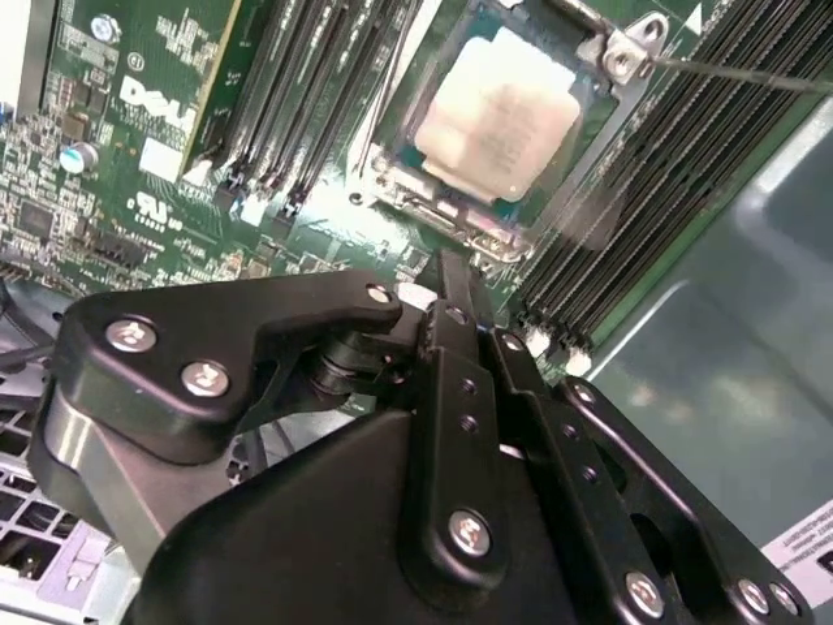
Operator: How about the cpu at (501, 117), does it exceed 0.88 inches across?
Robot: Yes.
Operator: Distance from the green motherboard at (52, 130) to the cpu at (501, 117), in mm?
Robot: That's roughly 155 millimetres.
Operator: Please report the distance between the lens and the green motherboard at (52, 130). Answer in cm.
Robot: About 17.8 centimetres from the camera.
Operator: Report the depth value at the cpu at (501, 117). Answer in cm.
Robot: 16.6 centimetres or so.
